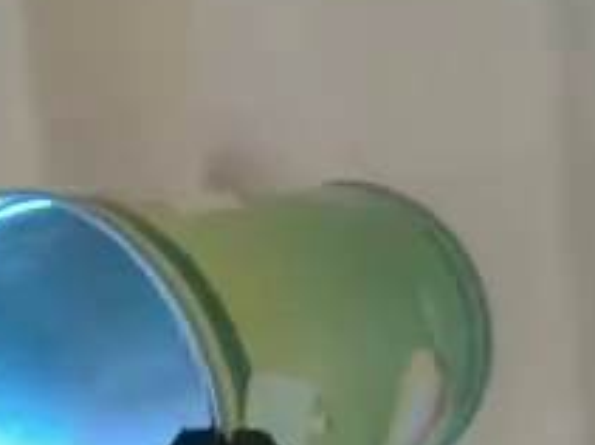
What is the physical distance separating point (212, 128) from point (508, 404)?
0.112 meters

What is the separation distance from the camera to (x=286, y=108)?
0.861 feet

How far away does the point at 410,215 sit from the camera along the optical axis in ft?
0.841

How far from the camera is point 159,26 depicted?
0.865 ft

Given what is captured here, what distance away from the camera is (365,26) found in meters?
0.264

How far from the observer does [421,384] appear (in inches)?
8.68

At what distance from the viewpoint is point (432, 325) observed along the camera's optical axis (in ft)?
0.756

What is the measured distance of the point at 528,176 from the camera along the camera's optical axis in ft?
0.859

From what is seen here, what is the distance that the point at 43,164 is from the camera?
0.261m

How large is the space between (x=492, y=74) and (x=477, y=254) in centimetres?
4.8

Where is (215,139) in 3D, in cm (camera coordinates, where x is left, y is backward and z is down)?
(2.4, -26.2, -2.3)

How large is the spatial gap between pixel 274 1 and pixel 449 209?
7.5 cm

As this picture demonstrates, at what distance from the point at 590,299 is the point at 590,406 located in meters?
0.029

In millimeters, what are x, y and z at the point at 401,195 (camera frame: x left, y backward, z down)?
(-27, -261, -7)

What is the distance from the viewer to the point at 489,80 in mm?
263

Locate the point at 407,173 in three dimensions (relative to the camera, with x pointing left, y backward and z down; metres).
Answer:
(-0.029, -0.262, -0.013)

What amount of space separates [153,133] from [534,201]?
0.346 feet
